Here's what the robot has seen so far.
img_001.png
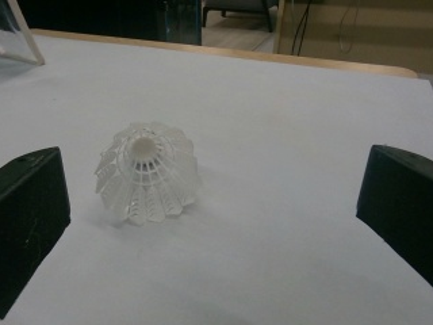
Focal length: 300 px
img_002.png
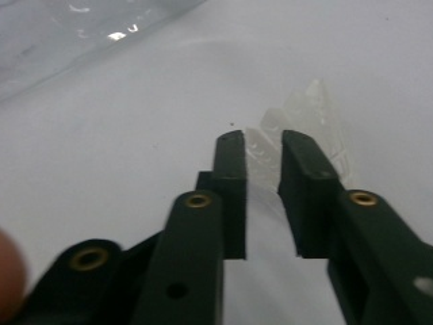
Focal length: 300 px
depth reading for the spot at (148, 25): 23.7 cm
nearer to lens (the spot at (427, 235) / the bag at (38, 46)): the spot at (427, 235)
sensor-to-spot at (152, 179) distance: 17.3 cm
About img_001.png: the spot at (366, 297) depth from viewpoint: 14.6 cm
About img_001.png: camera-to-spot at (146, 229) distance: 17.6 cm
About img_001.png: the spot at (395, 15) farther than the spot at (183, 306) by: 96.8 cm
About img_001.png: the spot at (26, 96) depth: 32.4 cm
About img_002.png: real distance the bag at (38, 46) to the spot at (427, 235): 29.1 cm
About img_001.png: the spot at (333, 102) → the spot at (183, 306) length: 25.4 cm
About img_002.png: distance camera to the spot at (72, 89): 21.3 cm
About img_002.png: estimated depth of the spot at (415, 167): 15.9 cm
